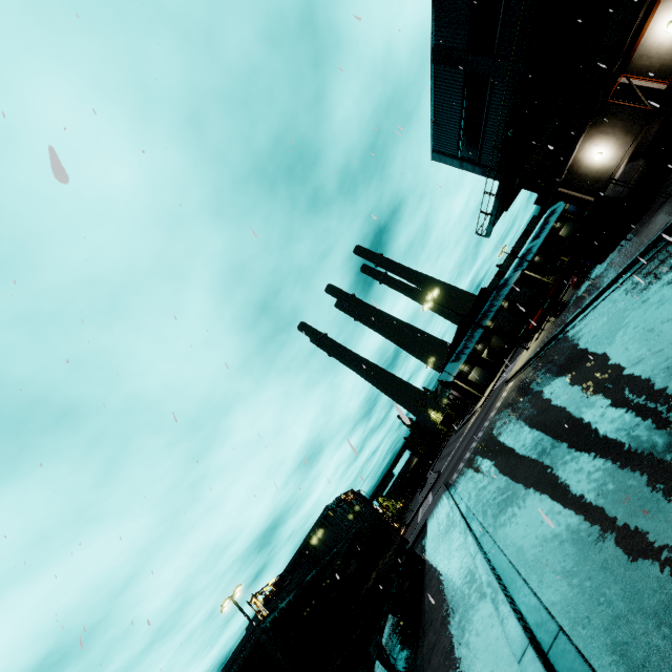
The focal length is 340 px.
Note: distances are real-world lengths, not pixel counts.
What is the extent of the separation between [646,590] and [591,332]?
11.8m

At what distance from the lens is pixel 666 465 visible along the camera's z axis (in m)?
4.63

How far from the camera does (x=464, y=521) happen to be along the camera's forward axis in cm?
1312

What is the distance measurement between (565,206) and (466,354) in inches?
1545

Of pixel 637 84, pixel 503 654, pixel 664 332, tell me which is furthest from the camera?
pixel 637 84

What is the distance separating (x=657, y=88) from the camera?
16.7 metres

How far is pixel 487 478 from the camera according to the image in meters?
15.4

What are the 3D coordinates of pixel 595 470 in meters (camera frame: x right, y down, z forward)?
(4.94, 2.56, 6.38)

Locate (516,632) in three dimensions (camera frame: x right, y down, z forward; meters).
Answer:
(2.72, 4.48, 5.07)

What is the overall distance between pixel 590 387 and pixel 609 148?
64.1 feet

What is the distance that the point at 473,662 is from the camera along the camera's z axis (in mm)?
5859

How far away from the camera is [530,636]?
485 cm

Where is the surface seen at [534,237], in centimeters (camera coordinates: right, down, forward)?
(4293, -2118, 7250)

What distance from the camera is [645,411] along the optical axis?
5.98m

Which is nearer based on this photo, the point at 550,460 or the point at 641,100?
the point at 550,460

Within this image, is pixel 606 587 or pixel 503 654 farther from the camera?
pixel 503 654

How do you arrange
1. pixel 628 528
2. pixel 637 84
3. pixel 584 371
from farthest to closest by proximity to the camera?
pixel 637 84 → pixel 584 371 → pixel 628 528

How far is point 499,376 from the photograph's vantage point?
48344mm

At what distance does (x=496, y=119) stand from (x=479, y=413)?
35.5 metres

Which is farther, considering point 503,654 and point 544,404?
point 544,404

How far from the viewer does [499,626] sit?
5727mm

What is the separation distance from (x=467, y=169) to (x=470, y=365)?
140 ft

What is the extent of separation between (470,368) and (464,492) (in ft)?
156
